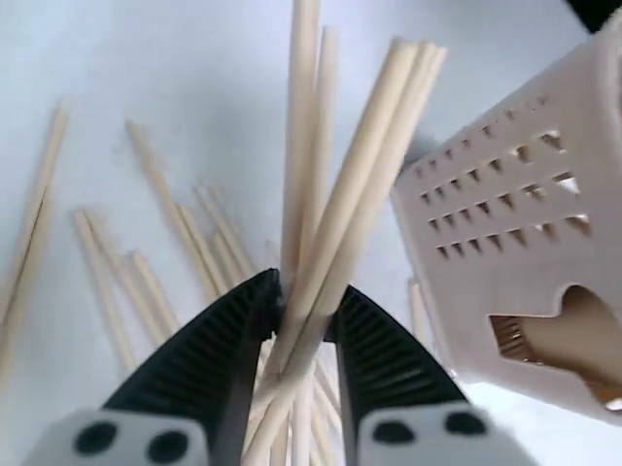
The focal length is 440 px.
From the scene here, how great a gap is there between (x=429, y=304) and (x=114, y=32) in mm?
255

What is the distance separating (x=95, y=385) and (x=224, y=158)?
0.143 meters

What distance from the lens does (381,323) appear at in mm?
115

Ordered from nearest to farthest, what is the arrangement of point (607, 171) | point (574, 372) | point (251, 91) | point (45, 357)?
point (607, 171) < point (574, 372) < point (45, 357) < point (251, 91)

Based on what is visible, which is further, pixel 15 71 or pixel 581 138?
pixel 15 71

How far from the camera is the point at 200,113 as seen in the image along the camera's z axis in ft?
0.878

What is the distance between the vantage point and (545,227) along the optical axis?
17.3 cm

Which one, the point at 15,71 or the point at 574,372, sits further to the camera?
the point at 15,71

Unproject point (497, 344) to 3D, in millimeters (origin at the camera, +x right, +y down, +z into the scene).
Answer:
(93, 58, 231)

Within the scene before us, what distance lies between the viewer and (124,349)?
0.773ft

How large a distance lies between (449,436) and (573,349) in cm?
13.6

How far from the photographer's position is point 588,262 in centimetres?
15.7

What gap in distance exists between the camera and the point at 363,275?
0.916 feet

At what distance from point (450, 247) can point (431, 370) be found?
0.161 meters

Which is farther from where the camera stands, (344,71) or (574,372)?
(344,71)

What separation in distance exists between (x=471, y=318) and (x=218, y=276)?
14.7cm

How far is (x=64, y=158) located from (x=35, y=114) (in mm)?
30

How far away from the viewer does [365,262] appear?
28.1cm

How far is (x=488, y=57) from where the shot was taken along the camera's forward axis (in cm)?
33.4

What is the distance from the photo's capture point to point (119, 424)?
75 mm

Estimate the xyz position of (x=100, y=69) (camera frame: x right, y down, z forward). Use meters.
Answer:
(-0.128, -0.095, 0.255)

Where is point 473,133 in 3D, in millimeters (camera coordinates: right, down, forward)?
(70, -45, 200)

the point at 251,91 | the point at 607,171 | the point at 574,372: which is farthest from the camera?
the point at 251,91
